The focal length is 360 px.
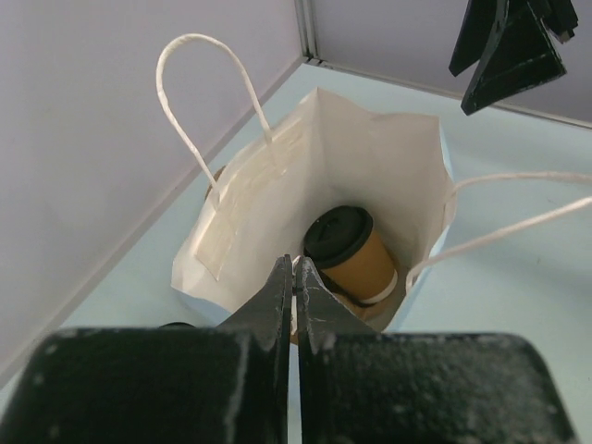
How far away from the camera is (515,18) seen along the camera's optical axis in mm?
273

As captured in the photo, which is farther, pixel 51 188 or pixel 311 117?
pixel 51 188

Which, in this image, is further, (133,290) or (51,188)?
(133,290)

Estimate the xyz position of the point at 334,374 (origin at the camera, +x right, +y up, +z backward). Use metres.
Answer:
(0.003, -0.015, -0.035)

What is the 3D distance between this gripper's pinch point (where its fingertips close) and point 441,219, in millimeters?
138

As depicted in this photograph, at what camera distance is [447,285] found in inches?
18.44

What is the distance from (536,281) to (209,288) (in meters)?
0.413

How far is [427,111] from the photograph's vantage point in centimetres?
64.8

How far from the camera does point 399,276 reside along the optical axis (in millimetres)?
452

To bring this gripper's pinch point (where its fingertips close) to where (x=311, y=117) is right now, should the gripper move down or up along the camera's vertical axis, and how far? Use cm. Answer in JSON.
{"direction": "up", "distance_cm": 11.3}

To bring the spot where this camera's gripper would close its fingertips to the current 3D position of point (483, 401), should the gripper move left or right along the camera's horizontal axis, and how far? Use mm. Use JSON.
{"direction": "right", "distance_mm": 17}

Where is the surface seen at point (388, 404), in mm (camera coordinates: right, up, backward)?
(7, -15, -30)

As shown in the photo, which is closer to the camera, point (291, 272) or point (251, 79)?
point (291, 272)

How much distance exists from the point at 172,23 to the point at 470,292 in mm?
563

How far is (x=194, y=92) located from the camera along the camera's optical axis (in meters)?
0.612

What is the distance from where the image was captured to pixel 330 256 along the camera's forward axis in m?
0.386

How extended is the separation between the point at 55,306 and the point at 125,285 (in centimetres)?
10.7

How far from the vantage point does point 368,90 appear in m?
0.705

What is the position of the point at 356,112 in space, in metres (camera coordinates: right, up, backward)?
(0.047, 0.093, -0.297)

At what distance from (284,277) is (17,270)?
51.1 centimetres

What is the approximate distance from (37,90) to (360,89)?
52.9cm

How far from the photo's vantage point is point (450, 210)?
0.229m

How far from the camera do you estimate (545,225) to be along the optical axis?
49.3cm

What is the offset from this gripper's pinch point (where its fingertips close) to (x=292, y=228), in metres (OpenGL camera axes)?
(-0.005, 0.013, -0.250)

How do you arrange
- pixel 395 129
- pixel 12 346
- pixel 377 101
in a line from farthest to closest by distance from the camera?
1. pixel 377 101
2. pixel 12 346
3. pixel 395 129

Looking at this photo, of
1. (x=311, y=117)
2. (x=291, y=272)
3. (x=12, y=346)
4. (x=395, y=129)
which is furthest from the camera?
(x=12, y=346)

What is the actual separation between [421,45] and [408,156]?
1.676 feet
